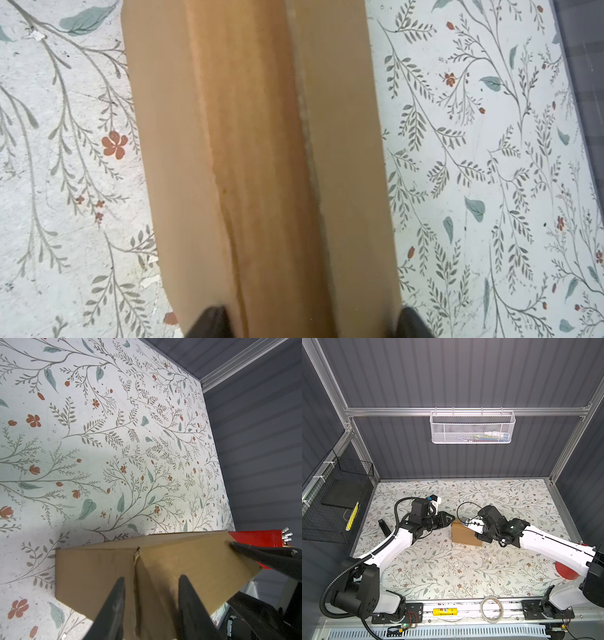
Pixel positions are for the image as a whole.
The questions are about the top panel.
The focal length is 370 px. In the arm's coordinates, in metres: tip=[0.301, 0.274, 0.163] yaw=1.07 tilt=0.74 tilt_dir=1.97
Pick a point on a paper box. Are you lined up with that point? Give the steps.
Paper box: pixel (247, 81)
Spot straight below the gripper: (305, 328)
Error right in the image ≈ -0.020 m
Error up in the image ≈ 0.056 m
Image right, in the arm's axes = (cos(yaw), sin(yaw)) = (cos(1.07), sin(1.07)) = (0.480, 0.877)
Image up, in the arm's axes = (-sin(yaw), cos(yaw)) = (-0.877, 0.480)
Move = error right × image right + error up × image up = -0.020 × (0.480, 0.877) + 0.056 × (-0.877, 0.480) = (-0.059, 0.009) m
Goal = tip + move = (0.301, 0.274) + (-0.059, 0.009) = (0.242, 0.283) m
Length of the move = √((-0.059)² + 0.009²) = 0.060 m
Lined up (within 0.02 m)? 0.060 ≥ 0.02, so no
